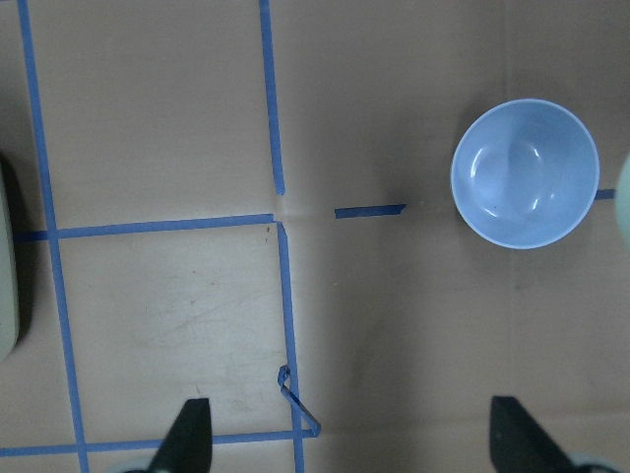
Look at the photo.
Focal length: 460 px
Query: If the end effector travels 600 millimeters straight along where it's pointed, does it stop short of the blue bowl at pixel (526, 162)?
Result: No.
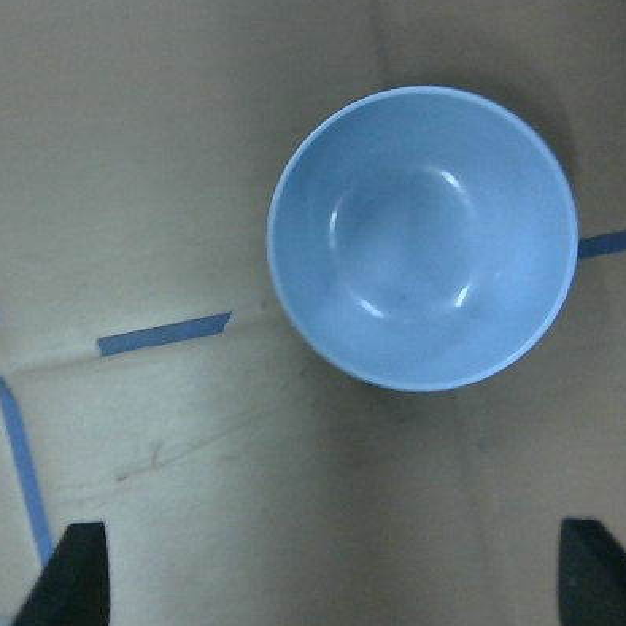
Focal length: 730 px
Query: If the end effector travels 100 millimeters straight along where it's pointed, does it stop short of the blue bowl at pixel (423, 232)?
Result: Yes.
